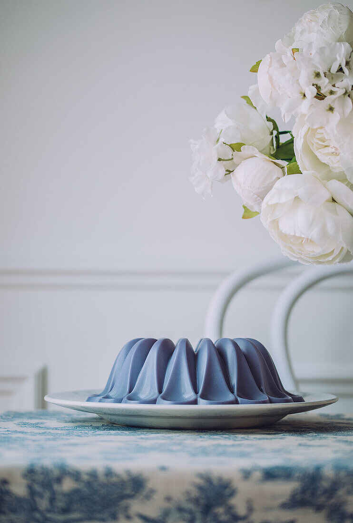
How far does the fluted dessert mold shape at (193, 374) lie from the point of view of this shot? 776 millimeters
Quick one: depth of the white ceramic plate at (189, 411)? 703 millimeters
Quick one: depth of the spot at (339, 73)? 680 millimeters
